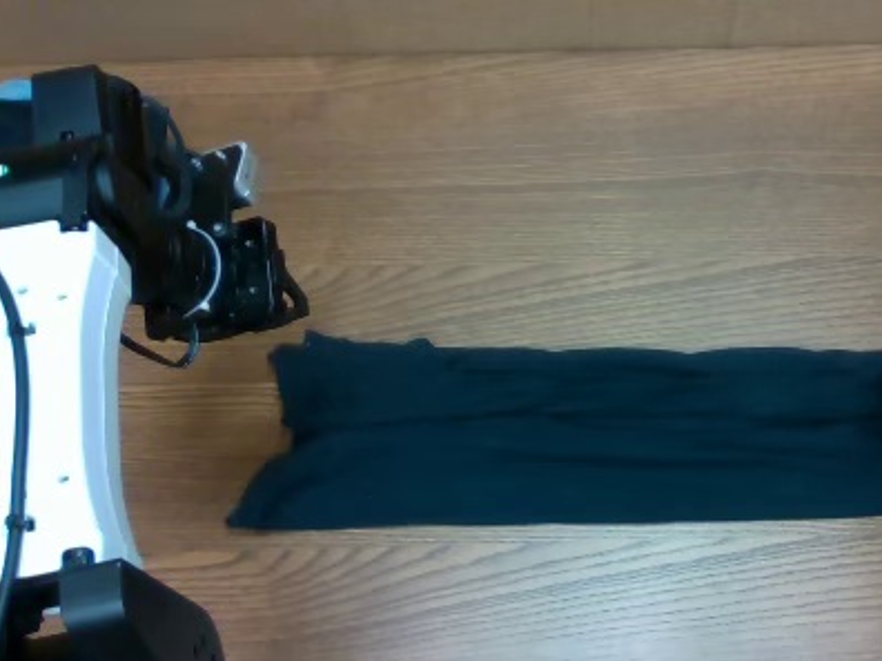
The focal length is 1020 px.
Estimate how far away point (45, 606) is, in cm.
45.0
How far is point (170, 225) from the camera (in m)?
0.618
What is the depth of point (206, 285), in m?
0.640
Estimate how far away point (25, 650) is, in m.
0.472
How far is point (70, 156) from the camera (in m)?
0.506
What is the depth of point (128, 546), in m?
0.457
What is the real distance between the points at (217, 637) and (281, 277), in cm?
30.4
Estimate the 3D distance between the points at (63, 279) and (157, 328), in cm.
21.2
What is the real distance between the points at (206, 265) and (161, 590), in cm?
25.5
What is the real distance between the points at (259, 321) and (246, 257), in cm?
4.4
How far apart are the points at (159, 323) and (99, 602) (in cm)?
31.9
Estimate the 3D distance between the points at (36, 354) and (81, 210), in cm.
7.8
